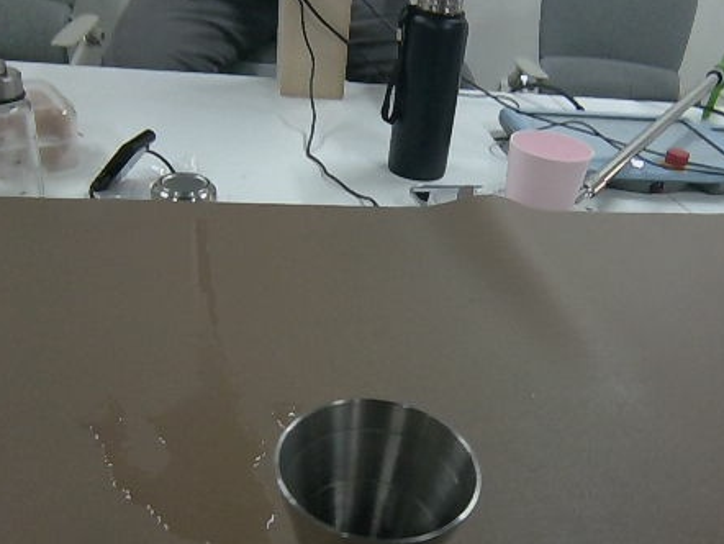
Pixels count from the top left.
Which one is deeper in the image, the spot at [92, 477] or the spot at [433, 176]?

spot at [433, 176]

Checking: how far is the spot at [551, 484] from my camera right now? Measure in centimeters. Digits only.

33.1

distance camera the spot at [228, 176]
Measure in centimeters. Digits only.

85.5

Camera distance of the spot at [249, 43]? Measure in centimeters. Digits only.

135.5

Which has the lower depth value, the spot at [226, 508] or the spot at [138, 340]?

spot at [226, 508]

